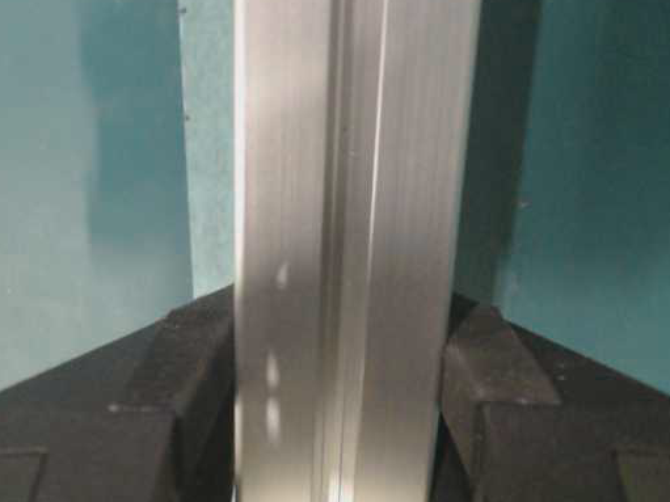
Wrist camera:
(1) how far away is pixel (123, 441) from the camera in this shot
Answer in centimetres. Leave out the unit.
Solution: 8.2
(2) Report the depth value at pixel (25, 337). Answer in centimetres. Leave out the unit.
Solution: 18.2
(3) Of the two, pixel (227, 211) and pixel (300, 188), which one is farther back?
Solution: pixel (227, 211)
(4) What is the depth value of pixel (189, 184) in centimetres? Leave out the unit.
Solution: 17.2
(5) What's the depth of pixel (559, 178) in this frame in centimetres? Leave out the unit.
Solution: 17.4
